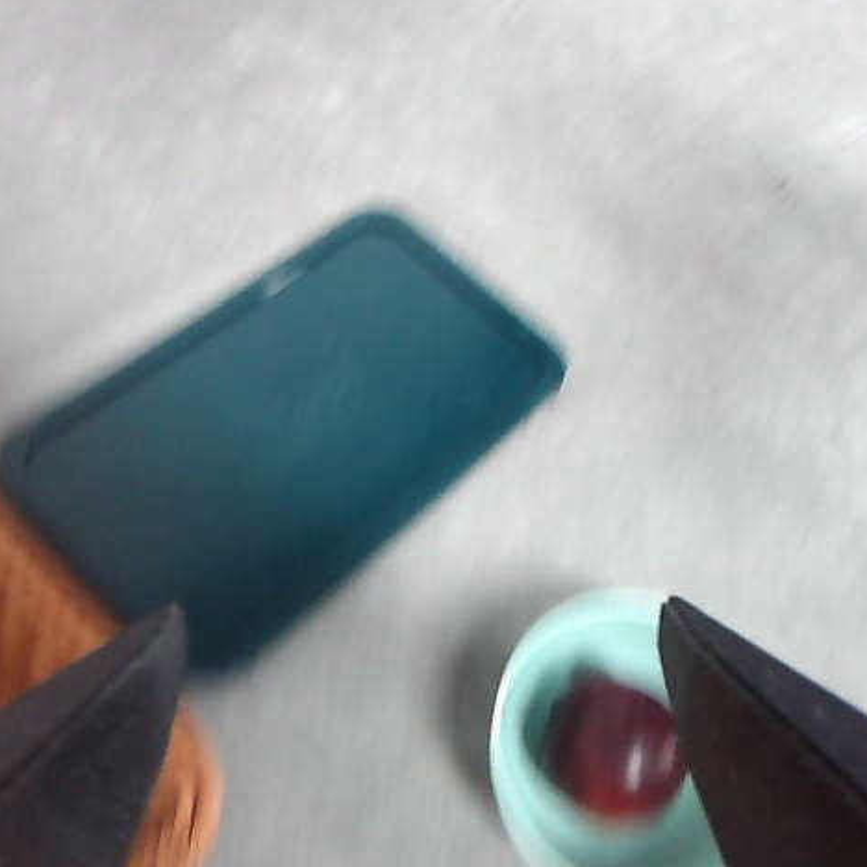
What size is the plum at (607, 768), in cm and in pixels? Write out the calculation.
Physical size ~ 5.3 cm
Endpoints: (584, 809), (650, 695)
Size in pixels = sqrt((650 - 584)**2 + (809 - 695)**2) = 132 px
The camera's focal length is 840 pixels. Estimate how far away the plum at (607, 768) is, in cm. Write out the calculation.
Depth = focal length * physical size / size in pixels = 840 * 5.3 / 132 = 33.7 cm
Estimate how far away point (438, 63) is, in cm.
57.8
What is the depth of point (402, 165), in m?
0.530
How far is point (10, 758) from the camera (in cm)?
8.2
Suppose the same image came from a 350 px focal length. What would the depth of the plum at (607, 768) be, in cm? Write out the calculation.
Depth = focal length * physical size / size in pixels = 350 * 5.3 / 132 = 14.1 cm
